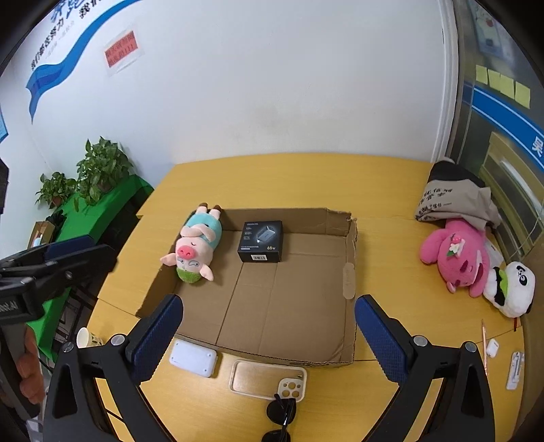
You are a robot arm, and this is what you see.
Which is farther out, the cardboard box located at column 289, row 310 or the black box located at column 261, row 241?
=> the black box
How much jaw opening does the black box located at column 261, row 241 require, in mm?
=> approximately 103 millimeters
